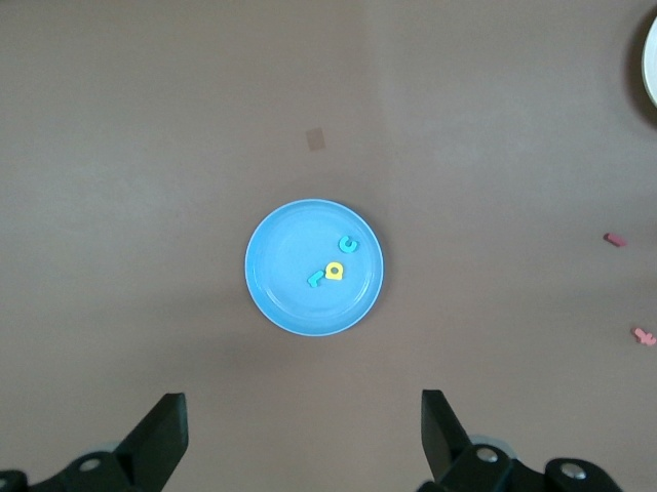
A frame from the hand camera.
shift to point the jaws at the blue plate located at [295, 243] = left: 0.04 meters, up: 0.04 meters
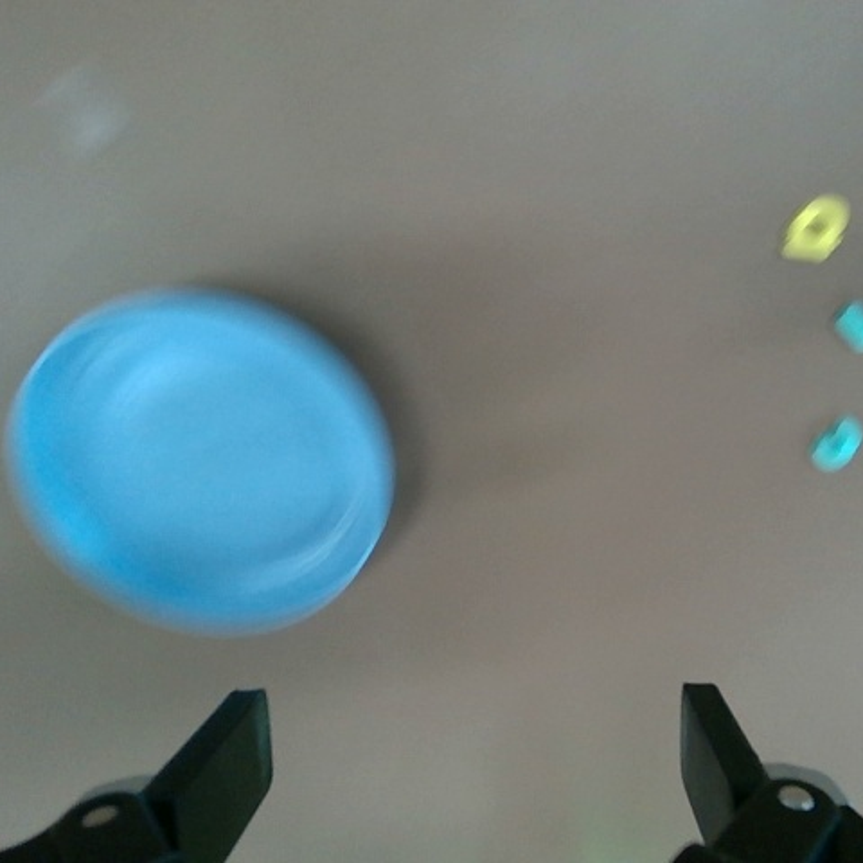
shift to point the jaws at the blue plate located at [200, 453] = left: 0.17 meters, up: 0.03 meters
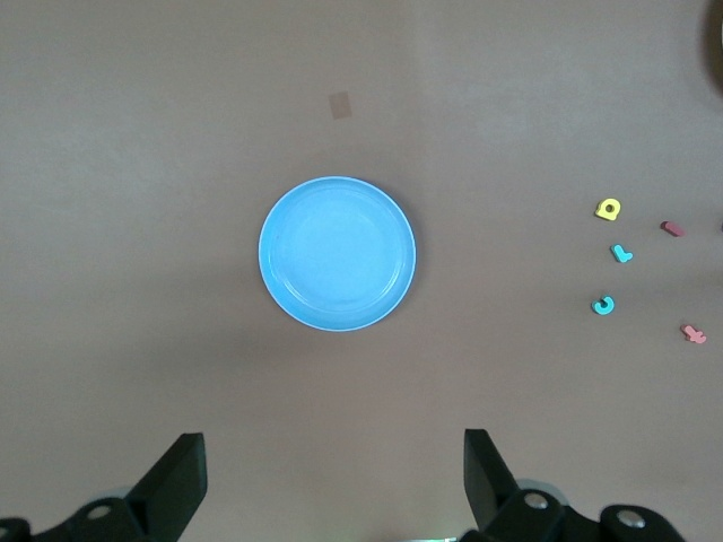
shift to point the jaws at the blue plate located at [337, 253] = left: 0.03 meters, up: 0.06 meters
